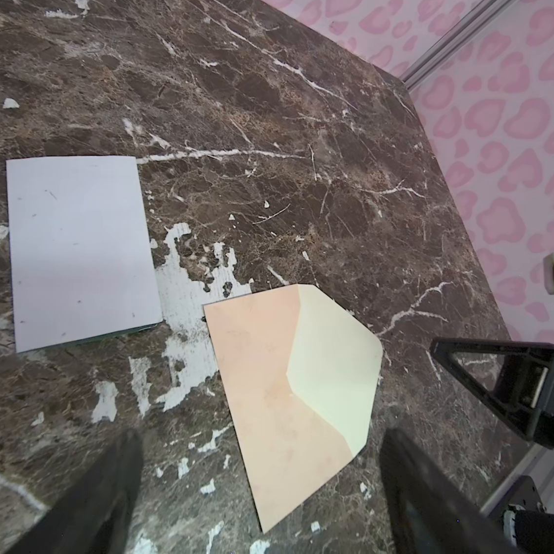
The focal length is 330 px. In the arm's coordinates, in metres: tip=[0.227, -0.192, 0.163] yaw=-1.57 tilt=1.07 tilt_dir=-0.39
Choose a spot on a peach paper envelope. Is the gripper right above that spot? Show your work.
Peach paper envelope: pixel (296, 354)
Where the gripper would land: (116, 448)
Gap right in the picture ≈ 0.148 m
Gap up in the picture ≈ 0.071 m
Picture right, in the arm's axes = (cos(yaw), sin(yaw)) = (cos(-1.57), sin(-1.57)) = (0.001, -1.000)
Picture up, in the arm's axes = (-sin(yaw), cos(yaw)) = (1.000, 0.001)
Move = gap right * picture right + gap up * picture up = 0.148 * (0.001, -1.000) + 0.071 * (1.000, 0.001) = (0.071, -0.148) m
Target = tip + move = (0.227, -0.192) + (0.071, -0.148) = (0.298, -0.340) m
Distance to move = sqrt(0.071^2 + (-0.148)^2) = 0.164 m
Lined up (within 0.02 m)? 0.164 >= 0.02, so no
